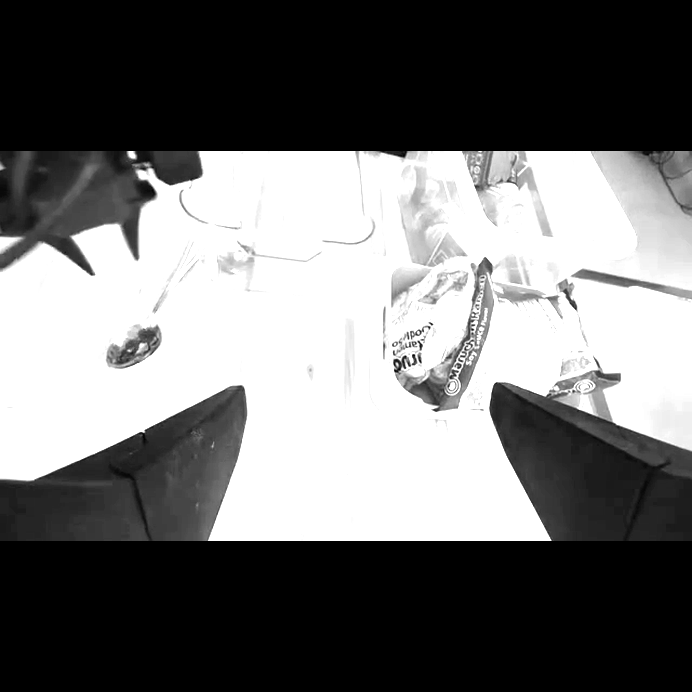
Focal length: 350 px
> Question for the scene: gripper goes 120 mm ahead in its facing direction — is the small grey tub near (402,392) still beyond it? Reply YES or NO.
YES
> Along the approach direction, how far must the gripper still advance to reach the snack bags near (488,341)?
about 178 mm
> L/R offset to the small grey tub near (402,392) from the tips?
right by 40 mm
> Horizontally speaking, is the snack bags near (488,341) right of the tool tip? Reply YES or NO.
YES
